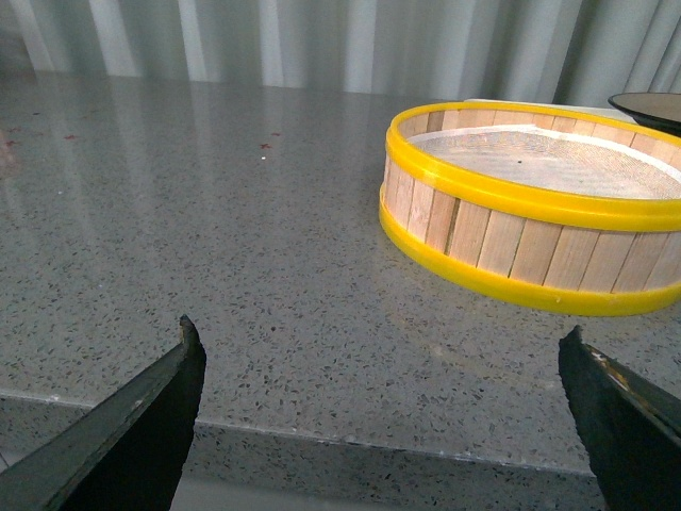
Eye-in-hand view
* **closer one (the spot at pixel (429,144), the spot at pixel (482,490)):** The spot at pixel (482,490).
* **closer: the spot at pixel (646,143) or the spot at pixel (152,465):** The spot at pixel (152,465).
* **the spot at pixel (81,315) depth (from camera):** 21 cm.
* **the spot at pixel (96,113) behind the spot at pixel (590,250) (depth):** 35 cm.
